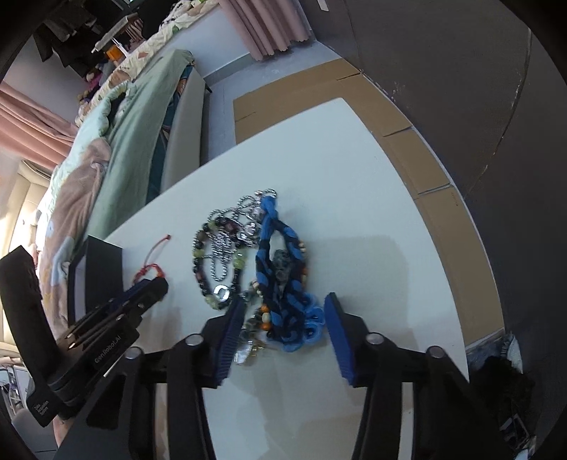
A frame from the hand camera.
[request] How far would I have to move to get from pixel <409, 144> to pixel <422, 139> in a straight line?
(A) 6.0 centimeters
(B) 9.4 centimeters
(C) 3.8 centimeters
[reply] (A) 6.0 centimeters
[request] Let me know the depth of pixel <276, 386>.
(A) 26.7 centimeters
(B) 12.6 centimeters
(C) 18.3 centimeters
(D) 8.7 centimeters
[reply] (B) 12.6 centimeters
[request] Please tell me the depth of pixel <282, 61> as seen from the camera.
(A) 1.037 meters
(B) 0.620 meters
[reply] (A) 1.037 meters
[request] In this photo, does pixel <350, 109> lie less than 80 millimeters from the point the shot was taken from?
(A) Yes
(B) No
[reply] (B) No
